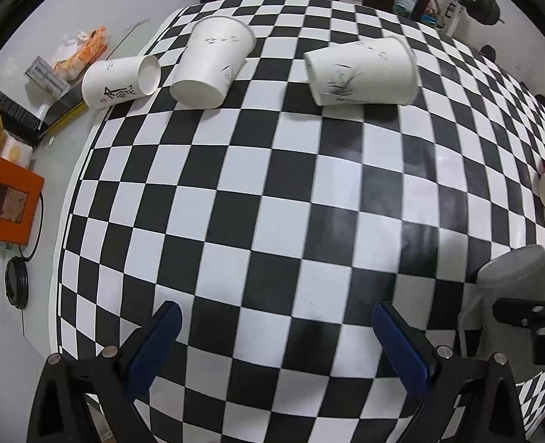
- Quick one: depth of the spot at pixel (269, 131), in inches? Tell me briefly.
- Looks like 7.5 in.
- Quick one: depth of the spot at pixel (100, 148), in inches? Tell me briefly.
- Looks like 8.3 in.
- Quick one: depth of the spot at pixel (310, 405), in inches? Tell me briefly.
- Looks like 5.4 in.
- Quick one: depth of the spot at pixel (275, 384), in inches? Tell me briefly.
- Looks like 5.6 in.
- Quick one: depth of the spot at pixel (182, 134), in inches? Tell me briefly.
- Looks like 7.8 in.
- Quick one: depth of the spot at pixel (170, 267), in inches? Tell me briefly.
- Looks like 6.7 in.
- For this image, determine the depth of the spot at pixel (298, 432). In inches, please. Tell me briefly.
- Looks like 5.1 in.
